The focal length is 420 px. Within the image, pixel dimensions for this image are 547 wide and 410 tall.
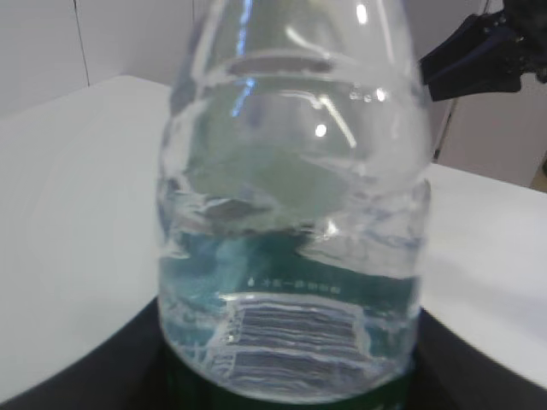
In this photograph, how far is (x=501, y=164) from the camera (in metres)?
1.81

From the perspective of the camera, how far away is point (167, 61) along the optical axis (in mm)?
1202

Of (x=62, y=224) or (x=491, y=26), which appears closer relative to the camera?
(x=491, y=26)

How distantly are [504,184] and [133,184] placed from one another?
63.9cm

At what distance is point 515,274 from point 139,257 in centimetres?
49.4

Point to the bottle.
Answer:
(291, 231)

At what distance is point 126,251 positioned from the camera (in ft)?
1.82

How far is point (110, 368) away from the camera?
7.3cm

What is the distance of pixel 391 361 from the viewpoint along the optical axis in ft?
0.31

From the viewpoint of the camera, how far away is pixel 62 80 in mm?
945

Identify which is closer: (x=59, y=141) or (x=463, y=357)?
(x=463, y=357)

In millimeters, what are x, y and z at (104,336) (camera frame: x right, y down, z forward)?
(-178, 153, 446)

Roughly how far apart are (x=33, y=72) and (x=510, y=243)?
939 mm

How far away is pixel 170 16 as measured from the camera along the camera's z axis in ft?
3.78

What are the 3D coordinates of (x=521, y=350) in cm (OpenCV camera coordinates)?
(27.0, 17.4, 46.3)

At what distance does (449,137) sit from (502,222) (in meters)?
1.32

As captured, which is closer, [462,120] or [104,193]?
[104,193]

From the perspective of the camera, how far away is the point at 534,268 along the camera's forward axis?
57.3 centimetres
